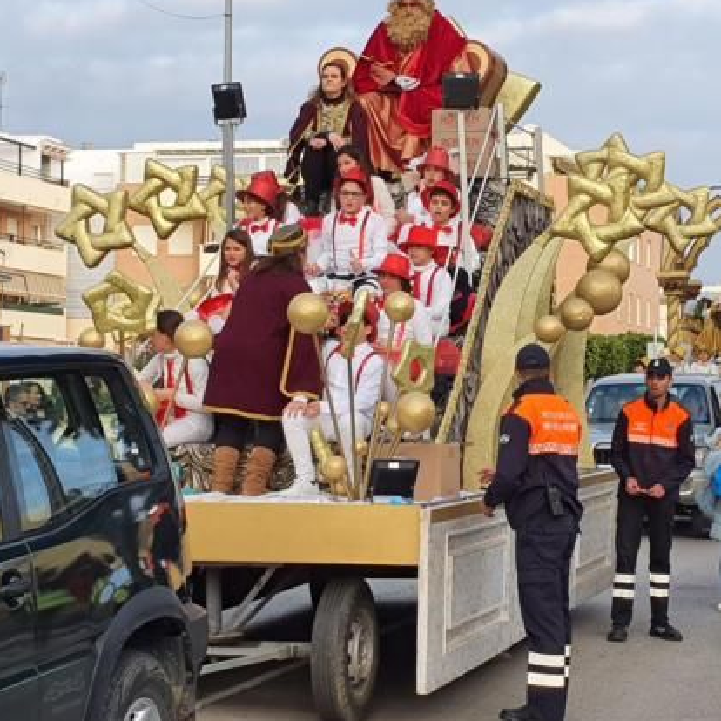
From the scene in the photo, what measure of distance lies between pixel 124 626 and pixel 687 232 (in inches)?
261

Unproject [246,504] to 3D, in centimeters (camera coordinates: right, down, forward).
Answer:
(-55, 69, 881)

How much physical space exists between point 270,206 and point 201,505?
364cm

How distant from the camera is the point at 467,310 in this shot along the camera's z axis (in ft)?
37.4

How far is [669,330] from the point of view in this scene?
86.0ft

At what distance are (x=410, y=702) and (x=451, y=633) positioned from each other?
1224 mm

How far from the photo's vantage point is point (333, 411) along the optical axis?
30.6ft

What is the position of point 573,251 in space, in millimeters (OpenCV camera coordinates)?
(8741, -4459, 74690)

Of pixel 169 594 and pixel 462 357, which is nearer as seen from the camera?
pixel 169 594

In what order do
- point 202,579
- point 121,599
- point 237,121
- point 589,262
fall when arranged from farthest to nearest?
point 237,121
point 589,262
point 202,579
point 121,599

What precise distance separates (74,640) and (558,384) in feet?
23.6

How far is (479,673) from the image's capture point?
11038 mm

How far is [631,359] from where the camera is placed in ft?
209

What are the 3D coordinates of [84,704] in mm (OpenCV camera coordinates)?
(-903, 1125, 6033)

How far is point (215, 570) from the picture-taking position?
31.1ft

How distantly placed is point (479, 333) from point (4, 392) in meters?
5.64

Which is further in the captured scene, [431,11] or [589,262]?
[431,11]

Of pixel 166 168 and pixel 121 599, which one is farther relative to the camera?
pixel 166 168

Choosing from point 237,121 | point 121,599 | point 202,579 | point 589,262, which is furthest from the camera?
point 237,121

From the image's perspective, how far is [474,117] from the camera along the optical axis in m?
13.1

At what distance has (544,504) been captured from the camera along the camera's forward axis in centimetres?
881

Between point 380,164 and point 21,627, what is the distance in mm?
8200

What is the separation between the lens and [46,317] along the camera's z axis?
6440cm
